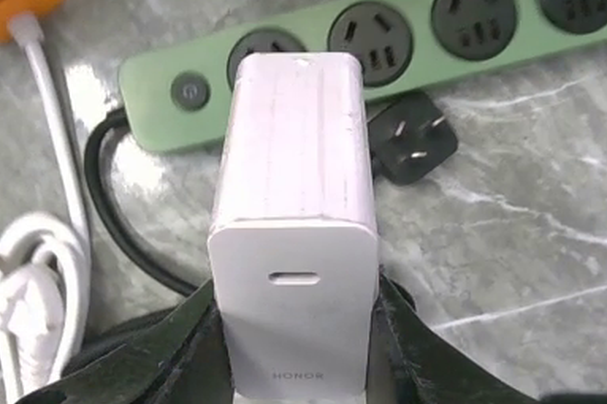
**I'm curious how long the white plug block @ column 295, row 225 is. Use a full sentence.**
Tip to tip, the white plug block @ column 295, row 225 measures about 0.075 meters.

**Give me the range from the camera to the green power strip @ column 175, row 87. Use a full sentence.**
The green power strip @ column 175, row 87 appears at a camera distance of 0.270 meters.

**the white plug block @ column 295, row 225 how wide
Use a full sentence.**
To grasp the white plug block @ column 295, row 225, the gripper must open about 0.028 meters.

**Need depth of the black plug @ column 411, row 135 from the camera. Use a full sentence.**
The estimated depth of the black plug @ column 411, row 135 from the camera is 0.277 meters.

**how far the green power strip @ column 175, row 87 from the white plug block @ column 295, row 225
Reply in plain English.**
Straight-line distance, the green power strip @ column 175, row 87 to the white plug block @ column 295, row 225: 0.184 meters.

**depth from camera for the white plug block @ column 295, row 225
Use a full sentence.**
Relative to the camera, the white plug block @ column 295, row 225 sits at a depth of 0.104 meters.

